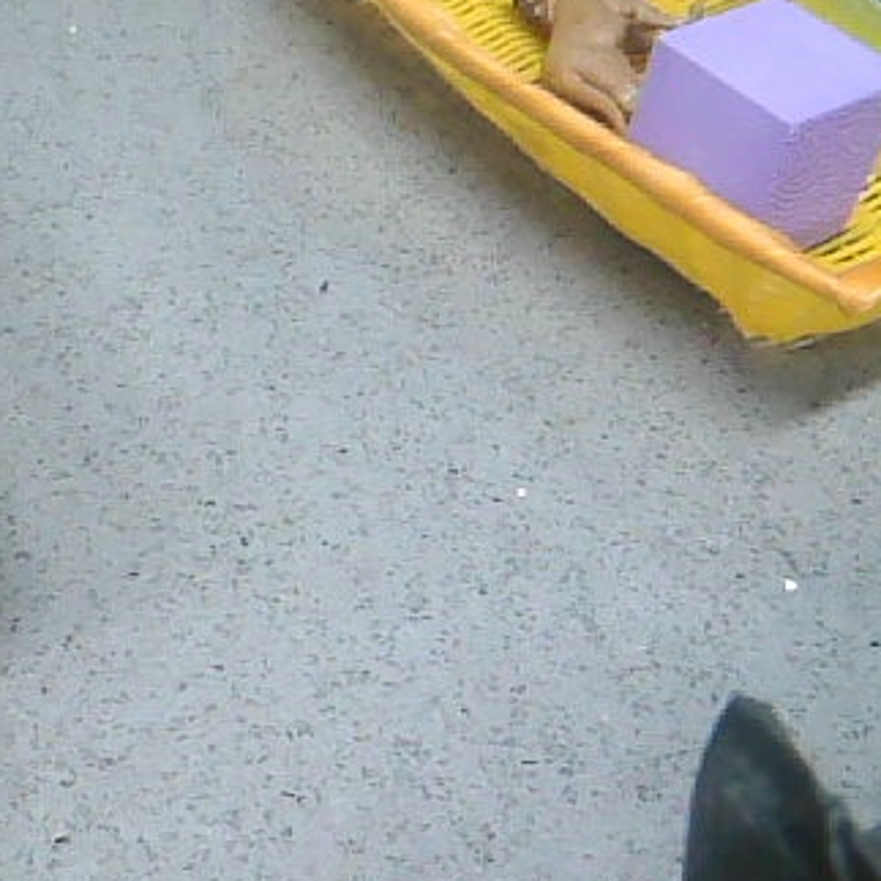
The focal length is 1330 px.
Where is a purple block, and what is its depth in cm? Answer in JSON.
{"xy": [775, 107], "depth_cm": 40.4}
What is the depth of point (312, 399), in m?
0.42
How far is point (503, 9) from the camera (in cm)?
55.3
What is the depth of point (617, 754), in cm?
34.1
